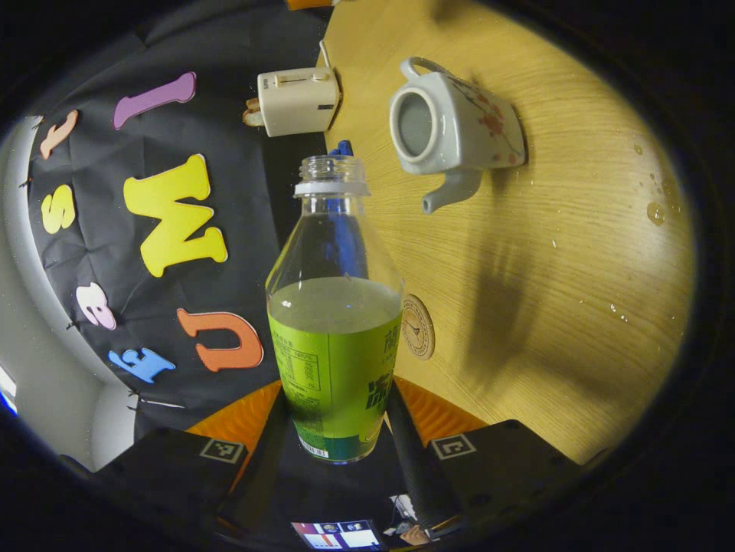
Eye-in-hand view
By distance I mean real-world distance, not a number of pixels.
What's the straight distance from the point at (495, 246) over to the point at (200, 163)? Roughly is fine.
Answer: 70 cm
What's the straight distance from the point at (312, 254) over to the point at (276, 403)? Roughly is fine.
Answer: 9 cm
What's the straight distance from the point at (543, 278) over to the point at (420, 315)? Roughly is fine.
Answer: 19 cm
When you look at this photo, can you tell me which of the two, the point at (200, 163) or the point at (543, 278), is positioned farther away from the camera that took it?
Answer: the point at (200, 163)
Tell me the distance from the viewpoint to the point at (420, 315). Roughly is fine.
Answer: 30 cm
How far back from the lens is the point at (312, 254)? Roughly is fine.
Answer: 9 cm
